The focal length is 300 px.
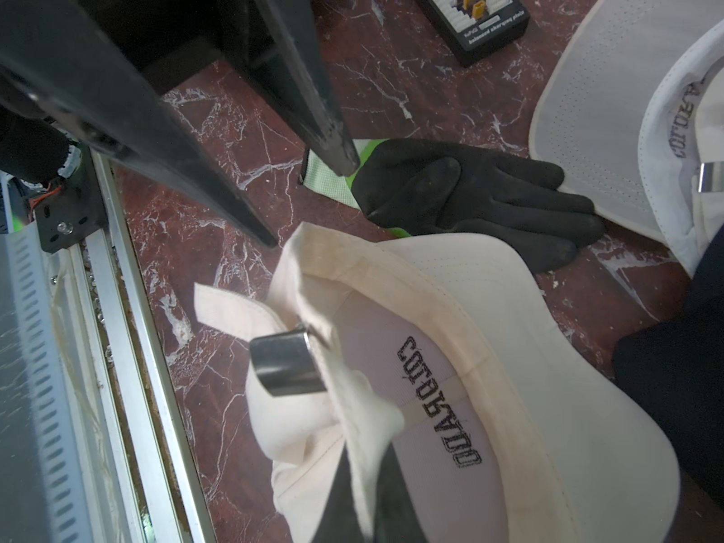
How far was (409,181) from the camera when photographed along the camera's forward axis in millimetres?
262

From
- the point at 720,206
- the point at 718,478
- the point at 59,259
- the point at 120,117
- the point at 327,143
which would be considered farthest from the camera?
the point at 59,259

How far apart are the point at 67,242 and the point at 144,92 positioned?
35.7cm

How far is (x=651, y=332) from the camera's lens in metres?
0.201

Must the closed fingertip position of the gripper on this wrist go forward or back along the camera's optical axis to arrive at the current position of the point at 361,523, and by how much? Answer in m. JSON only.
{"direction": "back", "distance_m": 0.035}

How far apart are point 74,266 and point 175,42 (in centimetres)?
32.0

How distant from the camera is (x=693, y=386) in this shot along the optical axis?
0.165m

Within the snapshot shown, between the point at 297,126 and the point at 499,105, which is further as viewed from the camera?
the point at 499,105

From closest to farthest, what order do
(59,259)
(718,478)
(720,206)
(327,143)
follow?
(327,143) < (718,478) < (720,206) < (59,259)

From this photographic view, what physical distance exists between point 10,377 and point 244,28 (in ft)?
1.315

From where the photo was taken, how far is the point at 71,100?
0.229 feet

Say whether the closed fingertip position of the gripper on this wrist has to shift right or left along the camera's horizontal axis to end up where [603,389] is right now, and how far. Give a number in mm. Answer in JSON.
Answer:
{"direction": "right", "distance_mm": 146}

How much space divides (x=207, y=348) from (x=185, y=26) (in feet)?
0.767

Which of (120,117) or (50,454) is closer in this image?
(120,117)

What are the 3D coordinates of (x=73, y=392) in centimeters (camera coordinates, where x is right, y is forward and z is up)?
(-27.1, 29.0, -10.5)

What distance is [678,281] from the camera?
22.4 cm

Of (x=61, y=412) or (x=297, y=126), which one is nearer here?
(x=297, y=126)

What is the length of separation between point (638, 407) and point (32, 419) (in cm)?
49.0

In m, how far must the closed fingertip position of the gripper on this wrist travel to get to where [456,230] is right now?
0.184

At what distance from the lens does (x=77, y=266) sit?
32.3cm

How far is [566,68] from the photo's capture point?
255 millimetres

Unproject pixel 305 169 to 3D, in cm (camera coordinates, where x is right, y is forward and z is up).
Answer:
(-4.9, 26.7, 8.4)

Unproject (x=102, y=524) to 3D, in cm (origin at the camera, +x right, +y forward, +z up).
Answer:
(-21.5, 25.7, -19.6)

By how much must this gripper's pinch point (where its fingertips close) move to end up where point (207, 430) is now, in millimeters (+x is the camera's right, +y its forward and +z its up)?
(-132, 166, -76)

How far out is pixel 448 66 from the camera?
0.301m

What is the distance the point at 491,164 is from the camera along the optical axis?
25.5 cm

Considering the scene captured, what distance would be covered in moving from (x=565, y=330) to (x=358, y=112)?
260mm
